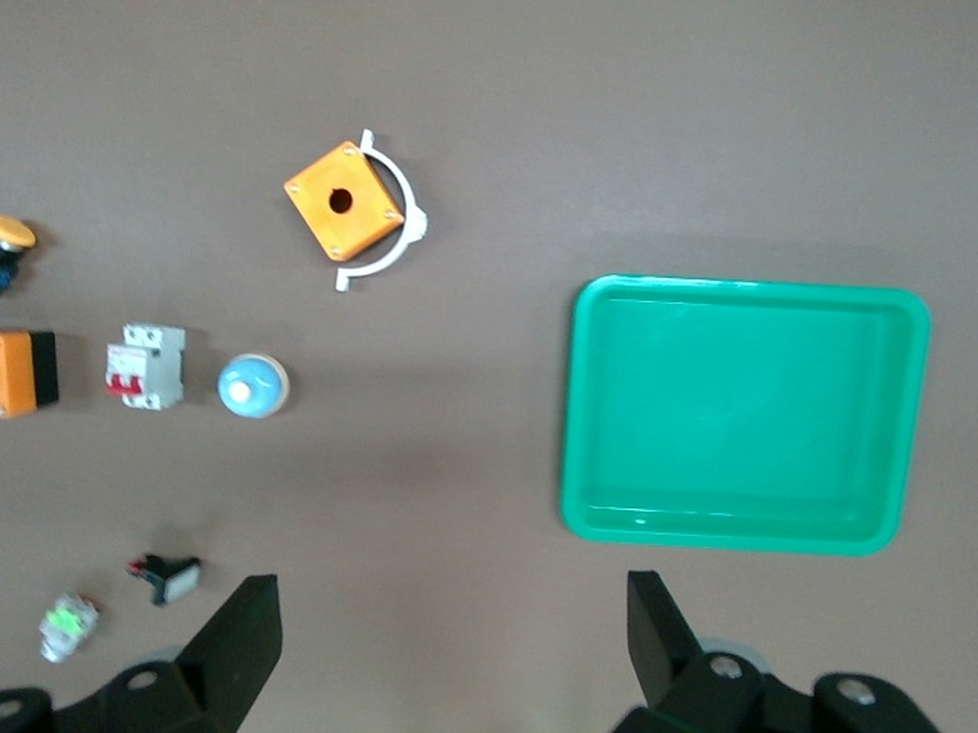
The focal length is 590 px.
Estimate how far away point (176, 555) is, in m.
0.63
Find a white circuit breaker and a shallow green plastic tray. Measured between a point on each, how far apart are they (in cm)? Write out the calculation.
White circuit breaker: at (144, 373), depth ≈ 53.6 cm
Shallow green plastic tray: at (741, 413), depth ≈ 58.6 cm
Gap across the image ≈ 56.7 cm
Depth gap = 58.6 - 53.6 = 5.0 cm
Distance = √(gap across the image² + depth gap²) = √(56.7² + 5.0²) = 56.9 cm
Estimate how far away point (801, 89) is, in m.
0.54
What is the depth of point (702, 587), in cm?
61.6
